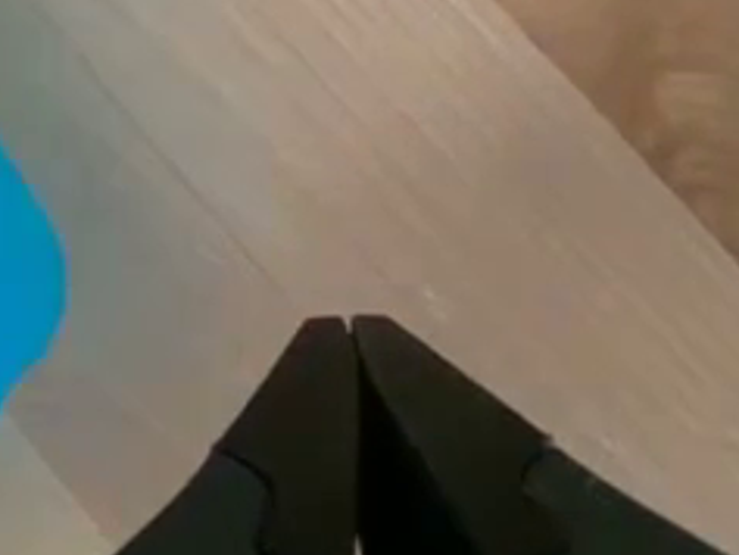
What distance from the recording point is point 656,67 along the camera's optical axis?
12.3cm

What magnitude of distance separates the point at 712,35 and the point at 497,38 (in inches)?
0.99

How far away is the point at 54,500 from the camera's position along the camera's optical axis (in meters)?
0.15

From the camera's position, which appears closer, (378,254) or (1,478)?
(378,254)

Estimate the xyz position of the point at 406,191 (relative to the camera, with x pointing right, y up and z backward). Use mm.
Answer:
(5, 11, -133)

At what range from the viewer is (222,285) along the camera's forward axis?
0.14 metres

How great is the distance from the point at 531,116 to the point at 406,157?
0.66 inches

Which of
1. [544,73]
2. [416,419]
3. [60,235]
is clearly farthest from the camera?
[60,235]

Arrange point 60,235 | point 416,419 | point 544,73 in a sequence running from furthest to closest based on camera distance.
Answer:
point 60,235
point 544,73
point 416,419

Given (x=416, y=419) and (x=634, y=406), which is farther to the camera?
(x=634, y=406)

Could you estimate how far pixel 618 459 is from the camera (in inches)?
5.20

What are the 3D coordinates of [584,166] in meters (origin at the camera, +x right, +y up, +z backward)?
(0.026, 0.014, -0.127)

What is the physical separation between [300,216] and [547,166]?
3.3 cm

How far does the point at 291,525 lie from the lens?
0.211 ft

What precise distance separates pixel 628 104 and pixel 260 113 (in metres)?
0.05

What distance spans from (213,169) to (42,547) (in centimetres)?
6.6

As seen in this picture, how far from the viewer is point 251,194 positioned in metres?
0.14

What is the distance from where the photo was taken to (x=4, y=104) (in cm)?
14.6

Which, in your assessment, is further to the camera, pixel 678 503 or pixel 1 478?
pixel 1 478

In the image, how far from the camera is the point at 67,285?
0.486ft

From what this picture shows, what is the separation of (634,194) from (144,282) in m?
0.07

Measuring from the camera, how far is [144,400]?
148mm

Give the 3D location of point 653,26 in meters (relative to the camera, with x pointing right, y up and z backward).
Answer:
(0.034, 0.030, -0.123)
